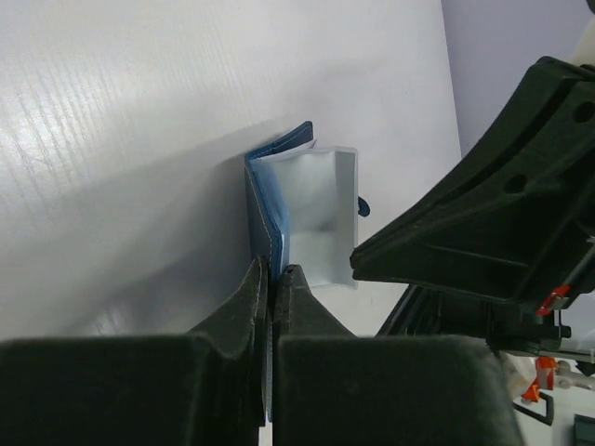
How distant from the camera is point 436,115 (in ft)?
1.797

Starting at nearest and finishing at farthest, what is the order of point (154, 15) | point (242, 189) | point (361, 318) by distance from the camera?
point (154, 15) → point (242, 189) → point (361, 318)

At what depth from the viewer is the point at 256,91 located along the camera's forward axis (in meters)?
0.231

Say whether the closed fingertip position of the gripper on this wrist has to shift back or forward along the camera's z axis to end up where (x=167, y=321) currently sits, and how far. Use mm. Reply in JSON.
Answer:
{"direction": "forward", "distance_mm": 27}

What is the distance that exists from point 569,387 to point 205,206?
5.115ft

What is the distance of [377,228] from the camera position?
372 mm

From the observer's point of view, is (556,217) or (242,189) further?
(242,189)

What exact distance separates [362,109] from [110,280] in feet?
0.909

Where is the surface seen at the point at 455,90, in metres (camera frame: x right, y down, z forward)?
(0.280, -0.248, 0.653)

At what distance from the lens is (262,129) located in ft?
0.771

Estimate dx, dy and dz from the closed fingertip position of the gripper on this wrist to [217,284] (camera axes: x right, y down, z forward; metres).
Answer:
(-0.040, 0.013, 0.053)

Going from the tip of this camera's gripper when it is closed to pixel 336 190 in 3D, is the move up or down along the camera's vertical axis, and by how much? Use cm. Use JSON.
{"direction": "up", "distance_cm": 4.0}

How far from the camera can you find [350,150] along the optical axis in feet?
0.659

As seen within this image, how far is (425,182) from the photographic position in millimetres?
500

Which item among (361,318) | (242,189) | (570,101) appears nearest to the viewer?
(570,101)

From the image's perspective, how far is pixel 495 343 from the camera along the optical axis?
439mm

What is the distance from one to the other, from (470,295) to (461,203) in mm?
53

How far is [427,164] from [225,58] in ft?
1.208

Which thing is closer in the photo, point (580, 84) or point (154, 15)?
point (580, 84)

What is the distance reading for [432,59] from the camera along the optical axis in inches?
21.35

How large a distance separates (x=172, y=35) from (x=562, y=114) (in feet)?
0.589

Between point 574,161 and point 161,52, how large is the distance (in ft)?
0.608

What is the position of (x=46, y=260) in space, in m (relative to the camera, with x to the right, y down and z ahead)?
(-0.096, 0.012, 0.136)

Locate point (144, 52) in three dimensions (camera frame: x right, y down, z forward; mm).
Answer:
(-73, -83, 170)

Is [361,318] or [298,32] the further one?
[361,318]

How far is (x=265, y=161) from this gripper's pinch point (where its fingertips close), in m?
0.065

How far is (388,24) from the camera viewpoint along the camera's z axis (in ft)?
1.345
